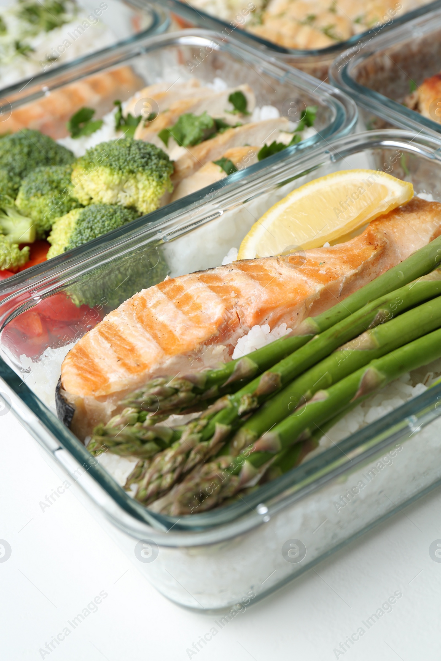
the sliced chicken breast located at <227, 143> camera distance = 46.0cm
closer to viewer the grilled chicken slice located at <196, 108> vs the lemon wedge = the lemon wedge
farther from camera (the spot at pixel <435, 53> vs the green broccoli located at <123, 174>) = the spot at pixel <435, 53>
